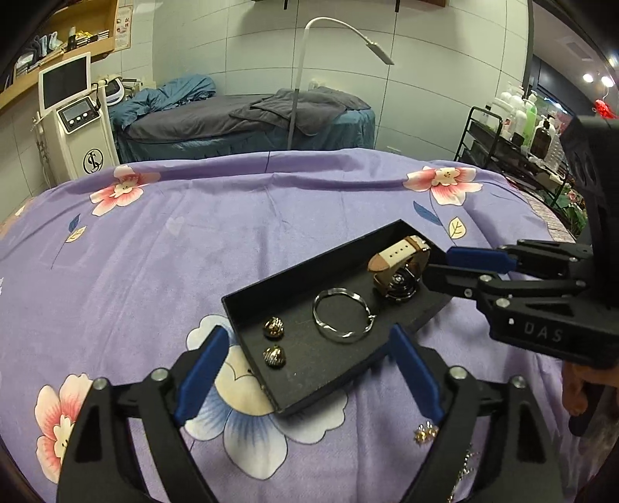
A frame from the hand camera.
Comparing the surface at <143, 258> and the surface at <417, 129>, the smaller distance from the camera belongs to the surface at <143, 258>.
From the camera's viewpoint, the farther of the surface at <259, 188> and the surface at <231, 218> is the surface at <259, 188>.
Between the surface at <328, 166> and the surface at <288, 112>, the more distant from the lens is the surface at <288, 112>.
The z-distance from the camera to the surface at <292, 287> is 20.1 centimeters.
